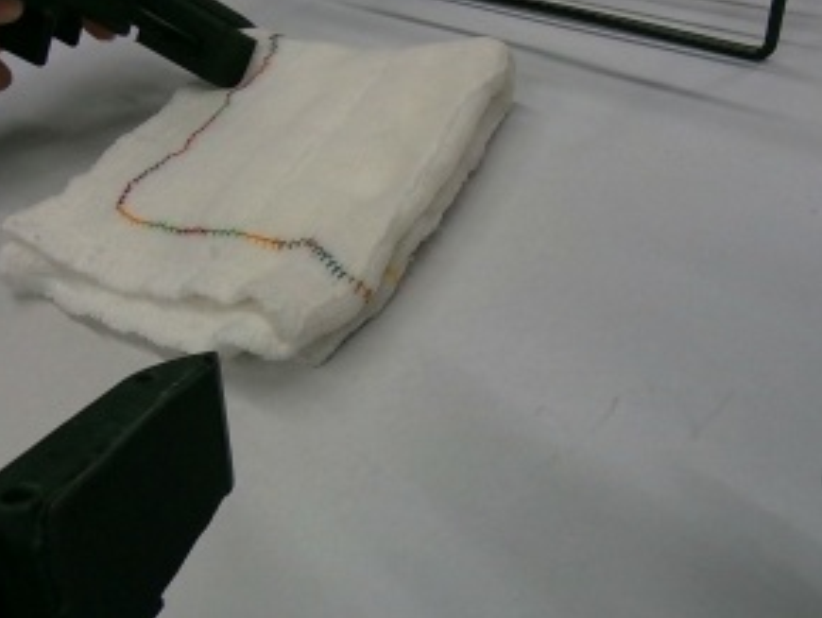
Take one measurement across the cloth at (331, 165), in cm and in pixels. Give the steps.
True span ≈ 15.2 cm
Endpoints: (114, 327), (496, 43)
Span in the image = √((496 - 114)² + (327 - 43)²) = 476 px
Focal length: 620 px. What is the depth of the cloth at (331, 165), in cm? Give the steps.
Distance from the camera = focal length × true span / span in the image = 620 × 15.2 / 476 = 19.8 cm
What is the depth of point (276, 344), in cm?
15.8
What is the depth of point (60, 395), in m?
0.18
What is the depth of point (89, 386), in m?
0.18
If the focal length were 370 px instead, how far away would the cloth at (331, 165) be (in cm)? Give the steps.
Distance from the camera = focal length × true span / span in the image = 370 × 15.2 / 476 = 11.8 cm
